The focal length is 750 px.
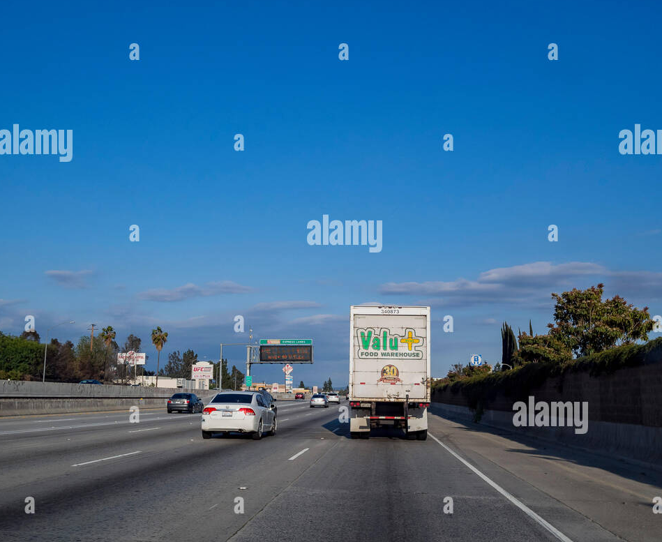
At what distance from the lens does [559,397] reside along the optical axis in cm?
2762

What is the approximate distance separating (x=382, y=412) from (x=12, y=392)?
2750cm

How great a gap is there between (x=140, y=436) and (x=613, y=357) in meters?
15.7

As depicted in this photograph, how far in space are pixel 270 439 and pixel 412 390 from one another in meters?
5.22

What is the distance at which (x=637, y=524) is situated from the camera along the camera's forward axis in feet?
31.7

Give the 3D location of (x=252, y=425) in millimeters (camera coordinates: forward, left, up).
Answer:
(24721, 2600, -5097)

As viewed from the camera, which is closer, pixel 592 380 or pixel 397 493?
pixel 397 493

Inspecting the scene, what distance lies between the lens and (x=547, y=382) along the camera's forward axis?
29668mm

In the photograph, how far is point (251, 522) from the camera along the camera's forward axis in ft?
30.7

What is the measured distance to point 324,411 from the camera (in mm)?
63057

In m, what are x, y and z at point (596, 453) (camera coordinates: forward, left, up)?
(21.14, -7.56, -5.21)

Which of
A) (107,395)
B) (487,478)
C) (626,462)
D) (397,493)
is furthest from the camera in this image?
(107,395)

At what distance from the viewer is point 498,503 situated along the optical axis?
11568 mm

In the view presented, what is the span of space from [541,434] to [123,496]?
2016 centimetres

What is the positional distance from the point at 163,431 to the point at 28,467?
14152 millimetres

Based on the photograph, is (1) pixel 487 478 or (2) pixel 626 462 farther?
(2) pixel 626 462

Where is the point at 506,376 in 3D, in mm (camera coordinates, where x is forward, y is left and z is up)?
(37748, -8899, -5355)

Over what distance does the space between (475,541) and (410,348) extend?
660 inches

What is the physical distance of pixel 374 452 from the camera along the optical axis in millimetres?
21244

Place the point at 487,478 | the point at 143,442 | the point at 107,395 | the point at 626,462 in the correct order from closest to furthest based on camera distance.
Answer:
the point at 487,478 < the point at 626,462 < the point at 143,442 < the point at 107,395

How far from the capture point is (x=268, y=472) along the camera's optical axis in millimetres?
15416

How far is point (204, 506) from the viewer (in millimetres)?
10608

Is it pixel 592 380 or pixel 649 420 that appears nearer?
pixel 649 420
